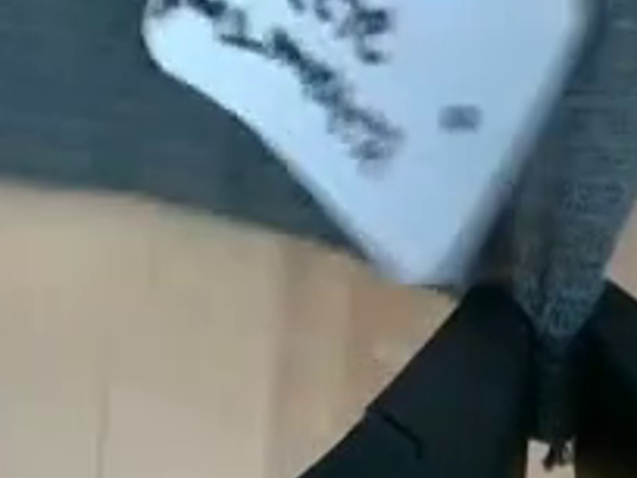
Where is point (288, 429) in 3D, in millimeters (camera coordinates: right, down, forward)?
(-3, 25, 136)

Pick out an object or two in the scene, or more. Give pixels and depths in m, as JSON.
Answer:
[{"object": "white label", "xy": [363, 23], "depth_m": 0.110}]

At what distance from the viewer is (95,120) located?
0.125 m

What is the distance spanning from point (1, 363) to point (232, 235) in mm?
32

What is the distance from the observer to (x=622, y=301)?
98 millimetres

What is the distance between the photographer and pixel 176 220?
12.9 cm

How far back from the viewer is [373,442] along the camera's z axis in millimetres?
71

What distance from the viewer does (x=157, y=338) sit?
132mm

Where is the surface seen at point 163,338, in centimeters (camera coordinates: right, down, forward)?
(-1.9, 1.2, 13.2)

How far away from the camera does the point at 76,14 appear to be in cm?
12.4

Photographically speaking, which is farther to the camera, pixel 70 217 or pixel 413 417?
pixel 70 217

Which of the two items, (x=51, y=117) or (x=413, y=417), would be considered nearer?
(x=413, y=417)

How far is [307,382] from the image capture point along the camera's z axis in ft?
0.441

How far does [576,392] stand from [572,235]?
2.0cm

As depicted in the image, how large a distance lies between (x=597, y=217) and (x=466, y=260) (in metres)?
0.015

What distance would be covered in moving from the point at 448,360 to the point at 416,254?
27mm

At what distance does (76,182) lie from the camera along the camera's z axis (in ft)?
0.414
